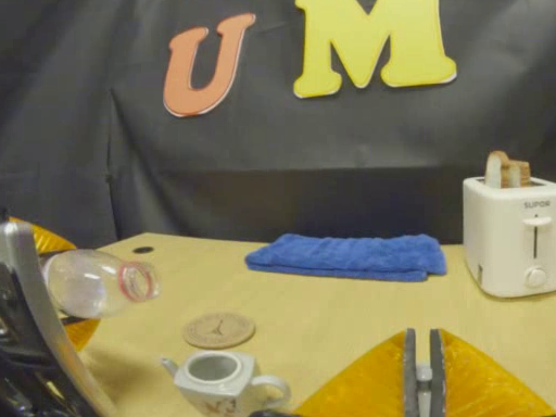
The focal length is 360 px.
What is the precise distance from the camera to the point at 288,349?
14.73 inches

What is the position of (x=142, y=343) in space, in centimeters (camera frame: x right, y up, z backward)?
(-19.2, -18.6, -40.7)

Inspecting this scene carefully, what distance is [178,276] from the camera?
26.61 inches

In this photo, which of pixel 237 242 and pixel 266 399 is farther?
pixel 237 242

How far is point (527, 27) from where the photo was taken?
0.468m

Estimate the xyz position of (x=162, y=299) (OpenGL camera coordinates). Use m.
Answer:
(-0.206, -0.164, -0.563)

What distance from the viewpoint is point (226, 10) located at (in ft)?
2.961

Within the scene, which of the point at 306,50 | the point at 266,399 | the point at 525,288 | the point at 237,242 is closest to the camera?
the point at 266,399

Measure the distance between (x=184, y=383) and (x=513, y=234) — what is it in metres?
0.403

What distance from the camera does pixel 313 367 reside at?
1.081 ft

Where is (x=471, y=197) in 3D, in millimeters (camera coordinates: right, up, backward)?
(292, 21, -485)

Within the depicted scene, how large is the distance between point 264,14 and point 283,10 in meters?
0.064

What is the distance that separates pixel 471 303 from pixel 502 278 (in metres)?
0.056

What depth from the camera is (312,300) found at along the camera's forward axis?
50.6 centimetres

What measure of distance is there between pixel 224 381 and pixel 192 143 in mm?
841

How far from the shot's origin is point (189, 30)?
0.965 metres

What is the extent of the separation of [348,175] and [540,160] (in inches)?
15.51

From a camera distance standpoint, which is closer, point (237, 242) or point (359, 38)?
point (359, 38)

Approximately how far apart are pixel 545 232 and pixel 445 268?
0.217 meters

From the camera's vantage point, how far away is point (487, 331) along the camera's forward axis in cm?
32.2

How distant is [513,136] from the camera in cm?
53.9

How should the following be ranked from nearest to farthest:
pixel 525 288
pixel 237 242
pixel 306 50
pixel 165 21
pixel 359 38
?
pixel 525 288 → pixel 359 38 → pixel 306 50 → pixel 237 242 → pixel 165 21

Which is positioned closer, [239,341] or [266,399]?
[266,399]
